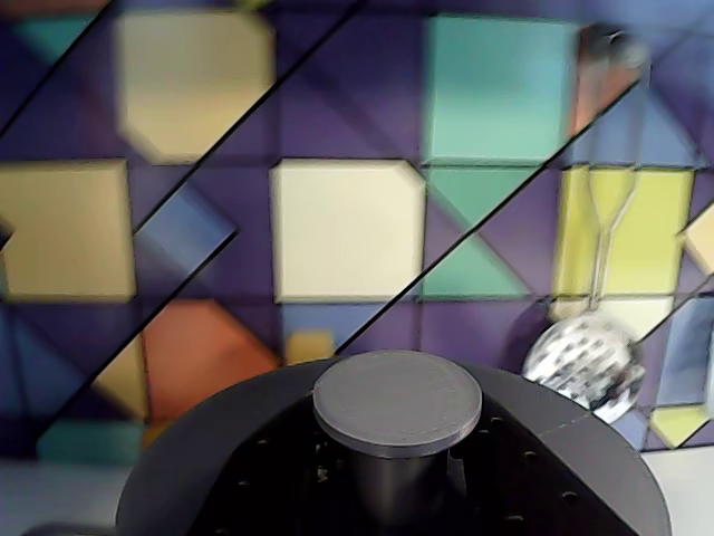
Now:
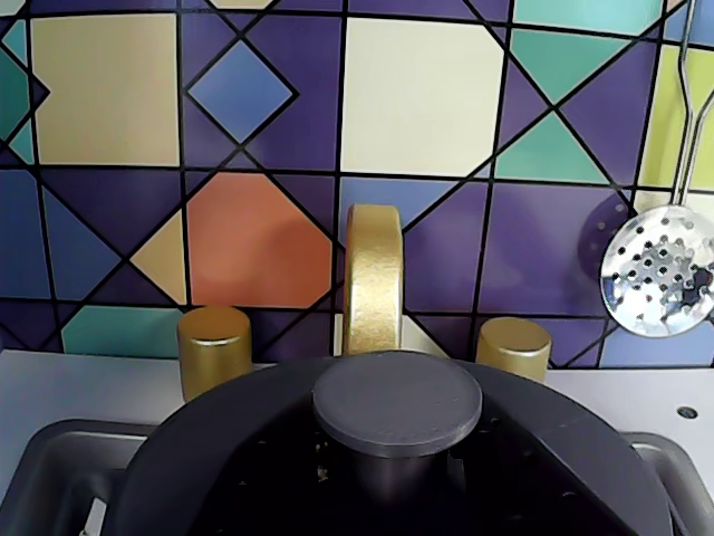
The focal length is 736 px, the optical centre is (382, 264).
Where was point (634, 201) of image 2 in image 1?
[553, 309]
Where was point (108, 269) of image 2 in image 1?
[76, 388]
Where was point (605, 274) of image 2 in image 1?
[530, 377]
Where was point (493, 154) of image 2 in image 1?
[421, 273]
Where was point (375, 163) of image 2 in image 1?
[313, 287]
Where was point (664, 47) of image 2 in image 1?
[572, 170]
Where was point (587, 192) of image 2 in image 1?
[508, 304]
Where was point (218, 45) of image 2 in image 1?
[165, 187]
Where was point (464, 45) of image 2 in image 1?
[387, 180]
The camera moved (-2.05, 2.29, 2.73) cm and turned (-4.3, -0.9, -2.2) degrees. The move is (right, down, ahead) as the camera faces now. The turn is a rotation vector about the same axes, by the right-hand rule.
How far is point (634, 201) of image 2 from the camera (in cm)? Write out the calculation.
Same point in image 1: (553, 309)
Lens distortion: small
Without the rotation = (553, 309) rotated by (4.3, 0.9, 2.2) degrees = (564, 261)
Shift in x = 564 - 634 = -70 px
Pixels from centre = 564 - 382 = 182 px
Depth = (focal length * move right - pixels from centre * move ahead) / shift = (736 * (-2.05) - 182 * 2.73) / (-70) = (-1508.8 - 496.86) / (-70) = -2005.66 / (-70) = 28.7 cm
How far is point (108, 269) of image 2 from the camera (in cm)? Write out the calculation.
Same point in image 1: (76, 388)
Lens distortion: too large to triangulate
Depth by eye ≈ 28.6 cm
